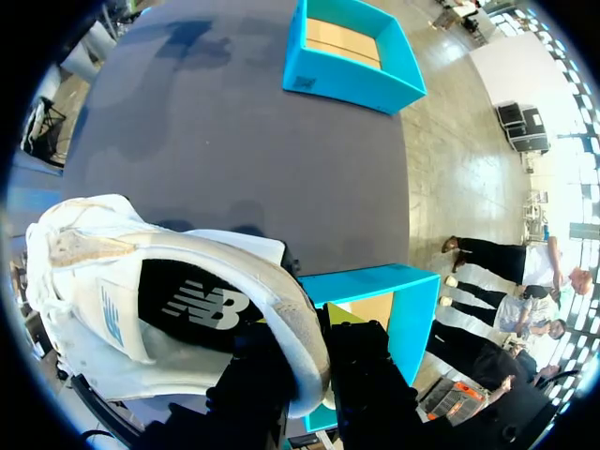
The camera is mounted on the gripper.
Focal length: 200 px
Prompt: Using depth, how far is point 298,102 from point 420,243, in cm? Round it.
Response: ~159 cm

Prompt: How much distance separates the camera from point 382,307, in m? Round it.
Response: ~0.46 m

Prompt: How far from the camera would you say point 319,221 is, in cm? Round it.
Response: ~40 cm

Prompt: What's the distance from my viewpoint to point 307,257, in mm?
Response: ~397 mm

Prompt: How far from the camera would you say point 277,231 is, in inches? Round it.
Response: ~15 in

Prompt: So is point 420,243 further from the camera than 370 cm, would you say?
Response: No

